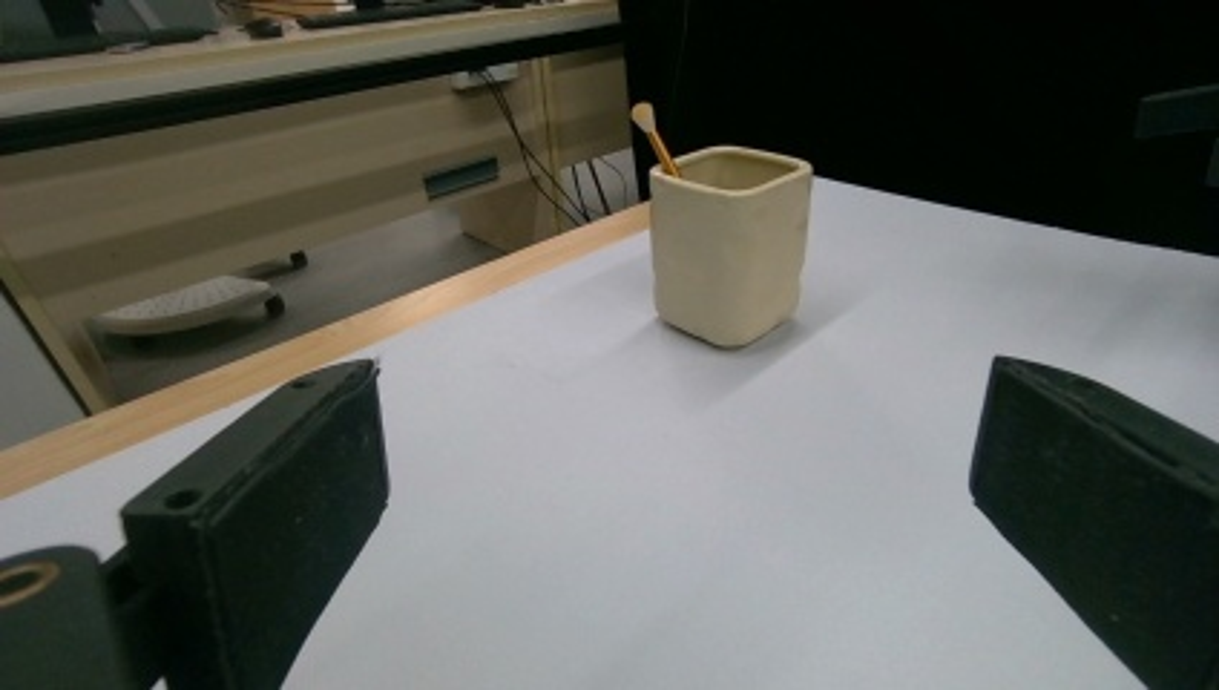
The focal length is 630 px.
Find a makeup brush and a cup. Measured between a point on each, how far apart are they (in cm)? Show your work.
Makeup brush: at (642, 113), depth ≈ 37.6 cm
Cup: at (728, 208), depth ≈ 34.9 cm
Offset in the image plane ≈ 7.9 cm
Depth offset = 37.6 - 34.9 = 2.7 cm
Total distance = √(offset in the image plane² + depth offset²) = √(7.9² + 2.7²) = 8.3 cm
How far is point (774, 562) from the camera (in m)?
0.27
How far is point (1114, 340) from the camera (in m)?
0.39
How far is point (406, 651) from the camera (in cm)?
24.2
